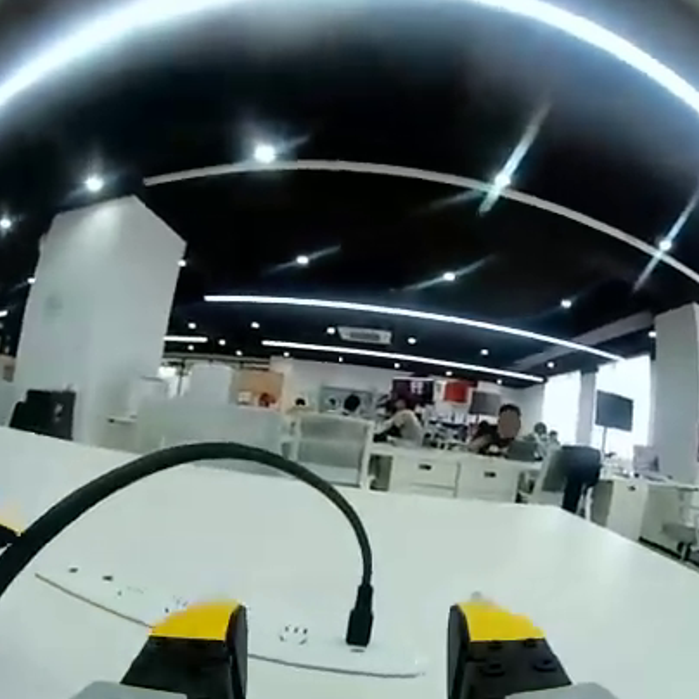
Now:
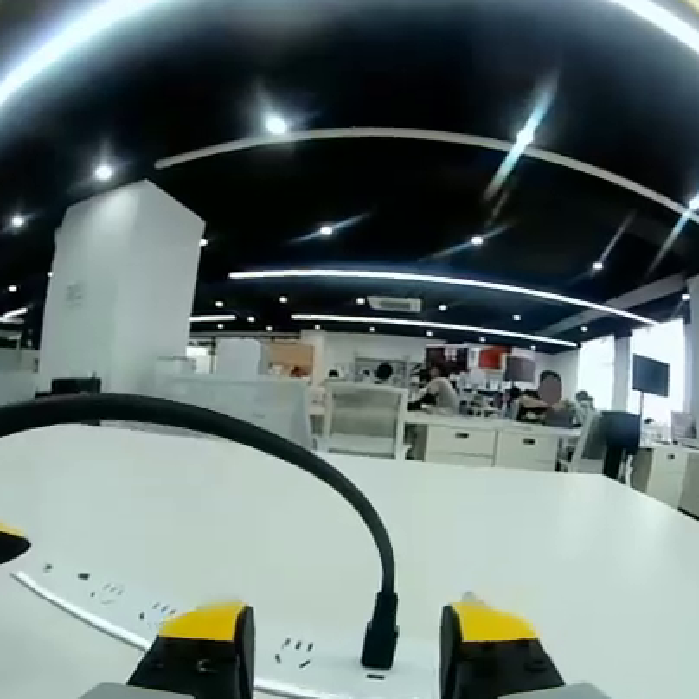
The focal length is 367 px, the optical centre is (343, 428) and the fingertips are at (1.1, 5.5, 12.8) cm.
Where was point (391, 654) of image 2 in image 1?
[368, 634]
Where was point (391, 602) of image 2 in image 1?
[368, 593]
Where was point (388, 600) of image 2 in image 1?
[366, 591]
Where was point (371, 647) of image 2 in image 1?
[353, 629]
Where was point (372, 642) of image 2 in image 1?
[354, 625]
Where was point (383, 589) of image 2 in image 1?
[362, 582]
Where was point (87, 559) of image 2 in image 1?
[77, 554]
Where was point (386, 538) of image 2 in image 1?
[366, 540]
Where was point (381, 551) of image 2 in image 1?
[363, 548]
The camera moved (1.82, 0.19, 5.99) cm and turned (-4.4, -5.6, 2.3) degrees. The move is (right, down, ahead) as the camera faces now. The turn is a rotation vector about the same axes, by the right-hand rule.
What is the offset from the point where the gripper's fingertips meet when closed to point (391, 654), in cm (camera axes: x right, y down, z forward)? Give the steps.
In image 1: (368, 634)
Lens distortion: too large to triangulate
Estimated depth ~ 15.4 cm
Right of the camera ~ 2.4 cm
Down from the camera ~ 11.1 cm
Offset = (right, down, depth) - fingertips = (2.4, 11.1, 15.4) - (1.1, 5.5, 12.8) = (1.3, 5.6, 2.6) cm
Would the fingertips close on that exact spot? no
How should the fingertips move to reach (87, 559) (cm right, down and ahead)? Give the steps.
In image 1: (77, 554)
Lens distortion: too large to triangulate
Estimated depth ~ 21.9 cm
Right of the camera ~ -19.8 cm
Down from the camera ~ 10.1 cm
Offset = (right, down, depth) - fingertips = (-19.8, 10.1, 21.9) - (1.1, 5.5, 12.8) = (-20.9, 4.6, 9.1) cm
Would the fingertips close on that exact spot? no
